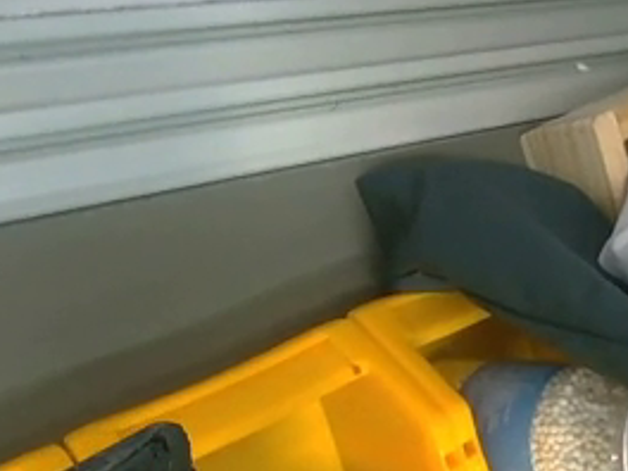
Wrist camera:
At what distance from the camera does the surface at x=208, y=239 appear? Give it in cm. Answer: It's roughly 38.7cm from the lens.
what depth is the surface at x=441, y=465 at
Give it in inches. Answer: Depth: 13.3in.
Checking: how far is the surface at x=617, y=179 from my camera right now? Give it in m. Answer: That's 0.428m.
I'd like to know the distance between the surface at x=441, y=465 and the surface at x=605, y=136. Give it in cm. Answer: 18.3cm
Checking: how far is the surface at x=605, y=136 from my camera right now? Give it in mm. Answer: Depth: 428mm.
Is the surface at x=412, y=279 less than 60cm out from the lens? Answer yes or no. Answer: yes
